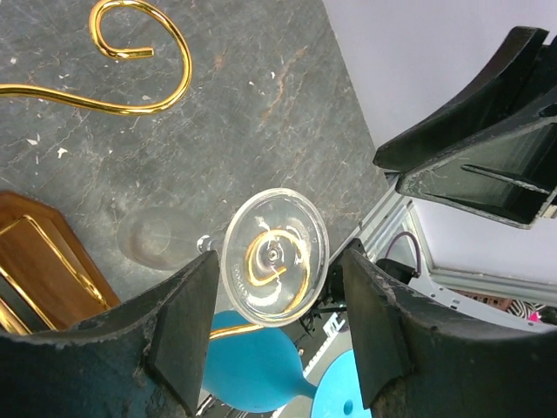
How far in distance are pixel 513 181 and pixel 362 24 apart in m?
0.547

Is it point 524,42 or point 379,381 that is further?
point 524,42

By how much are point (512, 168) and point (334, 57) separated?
1.640ft

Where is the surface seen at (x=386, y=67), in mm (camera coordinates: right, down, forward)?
(197, -269, 645)

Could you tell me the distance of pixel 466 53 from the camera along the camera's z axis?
21.66 inches

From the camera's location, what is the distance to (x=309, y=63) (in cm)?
57.4

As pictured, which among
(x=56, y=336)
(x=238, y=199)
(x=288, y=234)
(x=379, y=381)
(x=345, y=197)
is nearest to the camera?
(x=56, y=336)

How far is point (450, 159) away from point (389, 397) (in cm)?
13.9

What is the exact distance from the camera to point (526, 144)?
0.182m

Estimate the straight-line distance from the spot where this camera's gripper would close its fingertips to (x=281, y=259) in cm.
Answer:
3.3

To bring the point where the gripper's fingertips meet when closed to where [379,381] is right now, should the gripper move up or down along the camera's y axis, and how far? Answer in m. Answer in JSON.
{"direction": "down", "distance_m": 0.028}

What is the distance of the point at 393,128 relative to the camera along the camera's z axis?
2.344ft

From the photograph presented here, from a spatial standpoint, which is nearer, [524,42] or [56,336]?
[56,336]

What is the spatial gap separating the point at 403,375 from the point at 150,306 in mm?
62

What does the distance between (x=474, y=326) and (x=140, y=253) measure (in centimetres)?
38.5

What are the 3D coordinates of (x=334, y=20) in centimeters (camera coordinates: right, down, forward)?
(9.6, -35.6, 63.9)

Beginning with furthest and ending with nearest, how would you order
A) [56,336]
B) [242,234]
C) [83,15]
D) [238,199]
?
1. [238,199]
2. [83,15]
3. [242,234]
4. [56,336]

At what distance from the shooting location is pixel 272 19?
52.1 cm

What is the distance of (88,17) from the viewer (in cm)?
35.3

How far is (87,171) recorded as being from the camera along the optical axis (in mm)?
354

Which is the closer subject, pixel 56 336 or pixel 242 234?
pixel 56 336

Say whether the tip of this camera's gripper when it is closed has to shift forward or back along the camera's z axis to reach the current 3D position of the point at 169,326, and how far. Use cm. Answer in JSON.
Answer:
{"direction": "back", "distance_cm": 6.5}

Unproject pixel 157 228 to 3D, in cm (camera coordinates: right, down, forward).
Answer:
(-15.1, 2.4, 40.4)

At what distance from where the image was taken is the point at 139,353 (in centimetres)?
6.8

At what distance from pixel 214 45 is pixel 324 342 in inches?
19.96

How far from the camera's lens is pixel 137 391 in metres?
0.067

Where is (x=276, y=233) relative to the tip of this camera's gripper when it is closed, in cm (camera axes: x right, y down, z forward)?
(-0.2, -0.6, 2.9)
